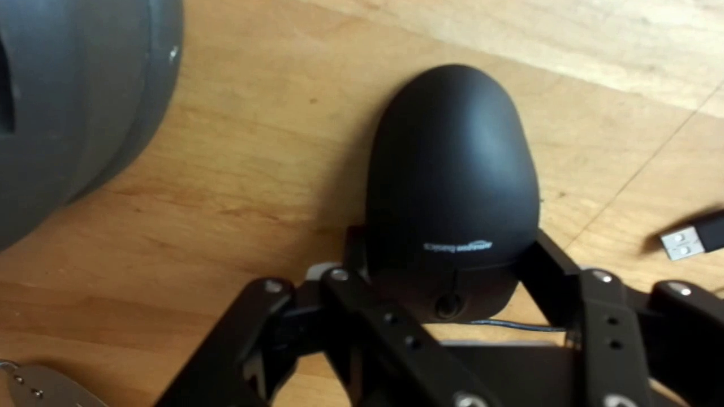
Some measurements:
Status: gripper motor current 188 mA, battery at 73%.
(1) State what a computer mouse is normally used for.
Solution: It is normally used to move a pointer and click on things on a computer screen.
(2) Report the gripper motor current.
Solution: The gripper motor current is 188 mA.
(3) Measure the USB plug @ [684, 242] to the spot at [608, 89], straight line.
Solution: Close to 3.0 inches.
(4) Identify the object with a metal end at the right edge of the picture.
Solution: It is a USB plug with a black housing.
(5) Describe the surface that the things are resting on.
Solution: They are resting on a light brown wooden surface with visible grain.
